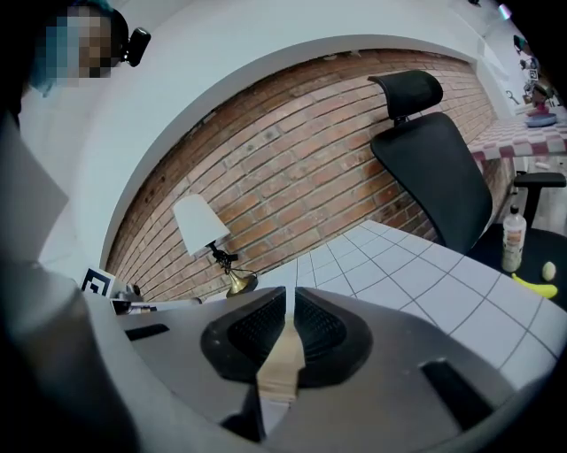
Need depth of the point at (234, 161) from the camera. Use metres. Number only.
0.473
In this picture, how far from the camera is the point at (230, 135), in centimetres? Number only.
45.5
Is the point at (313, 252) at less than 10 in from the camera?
nope
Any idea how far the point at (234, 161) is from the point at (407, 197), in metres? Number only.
0.712
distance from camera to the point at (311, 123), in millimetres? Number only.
426
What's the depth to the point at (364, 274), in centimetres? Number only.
23.1
